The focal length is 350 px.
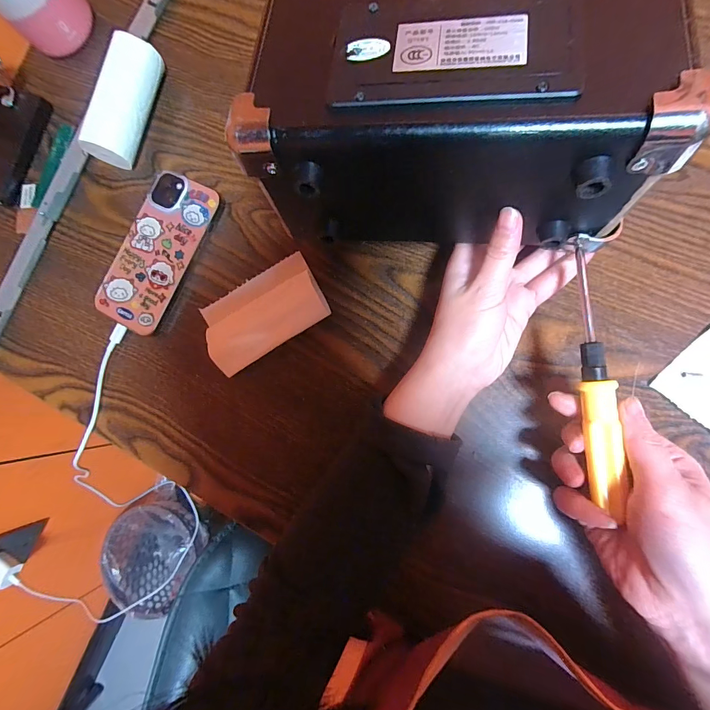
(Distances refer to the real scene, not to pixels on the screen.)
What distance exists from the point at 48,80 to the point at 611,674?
2.198 ft

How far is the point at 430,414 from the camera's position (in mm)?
232

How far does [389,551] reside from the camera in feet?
0.854

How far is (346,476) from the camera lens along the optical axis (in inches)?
10.74

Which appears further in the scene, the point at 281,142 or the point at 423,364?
the point at 423,364

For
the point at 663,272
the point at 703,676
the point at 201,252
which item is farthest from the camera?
the point at 201,252

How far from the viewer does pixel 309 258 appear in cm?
30.1

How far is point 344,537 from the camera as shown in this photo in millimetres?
260

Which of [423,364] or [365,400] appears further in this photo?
[365,400]

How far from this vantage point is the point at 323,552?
0.253 meters

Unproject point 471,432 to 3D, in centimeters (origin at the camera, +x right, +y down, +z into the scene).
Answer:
(8.9, 6.0, 27.2)

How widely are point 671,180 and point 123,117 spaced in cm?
43.8

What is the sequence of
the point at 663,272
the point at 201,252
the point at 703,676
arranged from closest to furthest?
the point at 703,676 → the point at 663,272 → the point at 201,252

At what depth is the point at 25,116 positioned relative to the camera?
0.326 meters

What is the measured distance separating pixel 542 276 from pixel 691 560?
0.169m

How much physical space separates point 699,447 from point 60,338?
0.518 meters

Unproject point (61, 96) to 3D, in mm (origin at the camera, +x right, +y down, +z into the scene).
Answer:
(-288, -253, 347)

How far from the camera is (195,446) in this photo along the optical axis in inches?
11.63

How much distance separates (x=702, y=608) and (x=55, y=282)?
503 millimetres

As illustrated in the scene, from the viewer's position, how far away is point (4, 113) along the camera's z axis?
31.9 cm

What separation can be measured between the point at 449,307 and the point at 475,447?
0.376 ft

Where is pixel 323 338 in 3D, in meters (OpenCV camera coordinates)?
(-0.026, -0.013, 0.295)

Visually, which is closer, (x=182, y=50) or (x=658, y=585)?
(x=658, y=585)
